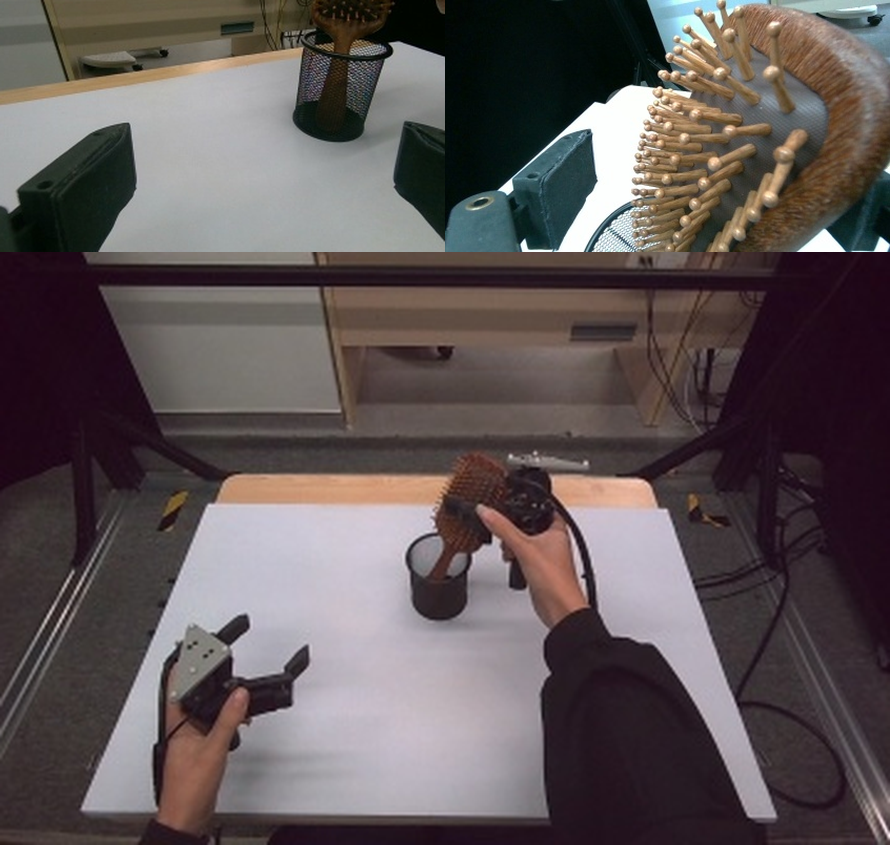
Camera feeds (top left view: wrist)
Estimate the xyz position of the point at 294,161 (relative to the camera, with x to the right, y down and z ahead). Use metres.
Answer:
(0.071, 0.035, 0.269)

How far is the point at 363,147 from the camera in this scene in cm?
28.7

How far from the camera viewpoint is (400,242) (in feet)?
0.644

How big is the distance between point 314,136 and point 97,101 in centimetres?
27.3

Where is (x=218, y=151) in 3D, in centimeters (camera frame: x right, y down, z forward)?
(-0.4, 2.6, 28.2)

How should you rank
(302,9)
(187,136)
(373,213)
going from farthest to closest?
1. (302,9)
2. (187,136)
3. (373,213)

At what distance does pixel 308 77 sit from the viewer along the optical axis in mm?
282

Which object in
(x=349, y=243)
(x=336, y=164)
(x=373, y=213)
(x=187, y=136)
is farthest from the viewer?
(x=187, y=136)

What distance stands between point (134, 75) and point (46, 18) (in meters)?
0.949

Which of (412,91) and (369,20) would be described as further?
(412,91)

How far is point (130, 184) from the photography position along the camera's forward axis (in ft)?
0.294

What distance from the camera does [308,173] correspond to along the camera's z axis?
0.256 m

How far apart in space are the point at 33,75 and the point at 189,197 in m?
1.312

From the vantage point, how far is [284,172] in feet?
0.842

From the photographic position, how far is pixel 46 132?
0.306 meters

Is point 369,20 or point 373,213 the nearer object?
point 373,213

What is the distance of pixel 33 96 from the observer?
0.417 meters

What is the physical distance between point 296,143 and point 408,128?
0.213 metres

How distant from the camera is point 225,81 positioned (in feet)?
1.384

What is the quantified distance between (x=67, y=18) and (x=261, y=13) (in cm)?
97.4

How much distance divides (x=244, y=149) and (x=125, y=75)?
0.295 meters

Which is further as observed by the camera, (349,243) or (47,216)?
(349,243)

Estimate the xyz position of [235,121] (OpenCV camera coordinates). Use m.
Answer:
(0.016, -0.005, 0.327)
